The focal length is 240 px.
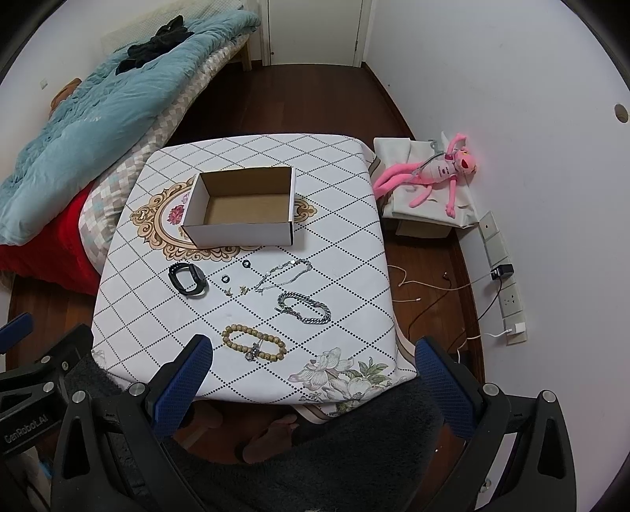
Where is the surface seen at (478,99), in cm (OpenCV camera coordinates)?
(58.7, -60.0, 55.3)

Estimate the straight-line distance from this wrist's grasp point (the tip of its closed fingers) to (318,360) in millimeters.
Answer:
231

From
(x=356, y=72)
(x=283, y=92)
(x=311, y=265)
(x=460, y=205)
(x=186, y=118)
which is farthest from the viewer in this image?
(x=356, y=72)

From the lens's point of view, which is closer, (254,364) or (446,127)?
(254,364)

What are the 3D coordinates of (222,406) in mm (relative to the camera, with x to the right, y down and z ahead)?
(-290, 444, 647)

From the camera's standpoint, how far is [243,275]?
15.19 inches

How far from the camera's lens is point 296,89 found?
143.7 centimetres

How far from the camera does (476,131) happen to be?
24.60 inches

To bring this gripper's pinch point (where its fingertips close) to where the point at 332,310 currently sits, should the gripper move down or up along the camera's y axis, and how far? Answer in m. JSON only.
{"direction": "down", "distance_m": 0.029}

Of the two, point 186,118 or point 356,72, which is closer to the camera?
point 186,118

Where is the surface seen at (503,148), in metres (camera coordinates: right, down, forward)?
(0.597, -0.373, 0.517)

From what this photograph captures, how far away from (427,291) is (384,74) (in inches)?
63.12

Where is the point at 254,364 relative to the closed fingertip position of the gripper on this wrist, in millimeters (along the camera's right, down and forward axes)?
(-88, 106, 201)

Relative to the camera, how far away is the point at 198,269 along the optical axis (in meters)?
0.370

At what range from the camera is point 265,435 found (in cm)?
55.3

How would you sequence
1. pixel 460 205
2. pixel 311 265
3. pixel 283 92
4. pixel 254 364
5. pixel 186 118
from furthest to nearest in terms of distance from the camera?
1. pixel 283 92
2. pixel 186 118
3. pixel 460 205
4. pixel 311 265
5. pixel 254 364

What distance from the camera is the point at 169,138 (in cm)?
62.0

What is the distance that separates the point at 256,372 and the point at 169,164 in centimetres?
52.2

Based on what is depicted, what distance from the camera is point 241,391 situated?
12.31 inches

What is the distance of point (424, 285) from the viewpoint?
860mm

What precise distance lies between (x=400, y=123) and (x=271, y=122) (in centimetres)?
78.8

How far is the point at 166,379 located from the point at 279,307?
0.974 ft

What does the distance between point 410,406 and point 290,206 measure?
0.350m

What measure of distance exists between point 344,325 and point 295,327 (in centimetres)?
7.4

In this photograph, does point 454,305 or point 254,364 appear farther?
point 454,305

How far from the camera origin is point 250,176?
409 millimetres

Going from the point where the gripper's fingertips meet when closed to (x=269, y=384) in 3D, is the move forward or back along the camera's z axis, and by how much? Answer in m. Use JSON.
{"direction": "forward", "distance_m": 0.191}
